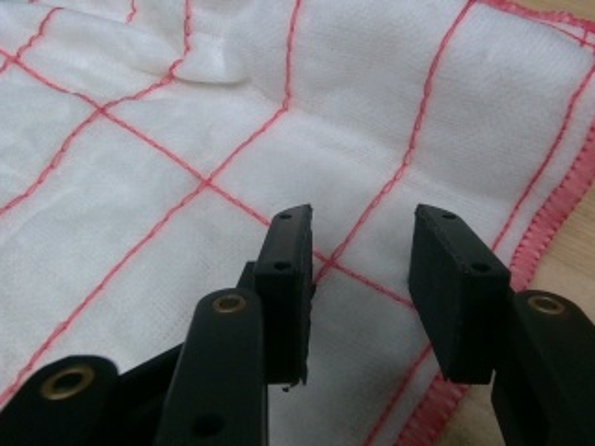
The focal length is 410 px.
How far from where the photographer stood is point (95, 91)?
15.9 cm

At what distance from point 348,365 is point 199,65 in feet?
0.396

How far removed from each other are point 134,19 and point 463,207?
151 mm

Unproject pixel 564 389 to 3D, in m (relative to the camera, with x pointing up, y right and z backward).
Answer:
(-0.021, 0.034, -0.049)

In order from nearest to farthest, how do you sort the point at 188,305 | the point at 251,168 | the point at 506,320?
the point at 506,320
the point at 188,305
the point at 251,168

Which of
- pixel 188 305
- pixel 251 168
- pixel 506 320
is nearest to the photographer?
pixel 506 320

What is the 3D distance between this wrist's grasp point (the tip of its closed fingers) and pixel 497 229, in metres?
0.043

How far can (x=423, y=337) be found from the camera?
0.095m

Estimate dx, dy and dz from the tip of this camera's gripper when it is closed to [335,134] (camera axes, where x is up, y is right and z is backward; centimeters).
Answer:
(3.4, -0.4, -1.5)

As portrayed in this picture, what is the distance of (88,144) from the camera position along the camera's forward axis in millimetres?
137

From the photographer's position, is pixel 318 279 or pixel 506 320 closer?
pixel 506 320

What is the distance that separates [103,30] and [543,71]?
0.533 feet

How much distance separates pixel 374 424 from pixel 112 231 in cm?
8.6

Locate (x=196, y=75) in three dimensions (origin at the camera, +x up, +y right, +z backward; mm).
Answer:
(56, -38, -155)

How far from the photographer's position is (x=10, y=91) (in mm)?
163

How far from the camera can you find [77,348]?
0.321 feet

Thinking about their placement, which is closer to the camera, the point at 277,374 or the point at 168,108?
the point at 277,374

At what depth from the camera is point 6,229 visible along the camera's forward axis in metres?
0.134

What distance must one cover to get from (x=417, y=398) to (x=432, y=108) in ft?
0.271

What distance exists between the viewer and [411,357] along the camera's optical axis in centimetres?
10.0

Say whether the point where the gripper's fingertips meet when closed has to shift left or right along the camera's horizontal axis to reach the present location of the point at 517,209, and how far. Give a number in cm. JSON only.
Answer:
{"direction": "right", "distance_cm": 5.1}

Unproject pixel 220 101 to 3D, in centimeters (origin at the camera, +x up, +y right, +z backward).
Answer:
(4.5, -2.8, -15.0)

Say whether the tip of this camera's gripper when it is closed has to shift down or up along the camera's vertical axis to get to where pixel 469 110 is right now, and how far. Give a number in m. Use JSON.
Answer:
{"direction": "up", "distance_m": 0.040}

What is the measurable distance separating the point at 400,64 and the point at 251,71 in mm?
55

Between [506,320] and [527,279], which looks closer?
[506,320]

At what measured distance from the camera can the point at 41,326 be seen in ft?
0.333

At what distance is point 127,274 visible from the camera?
0.402 ft
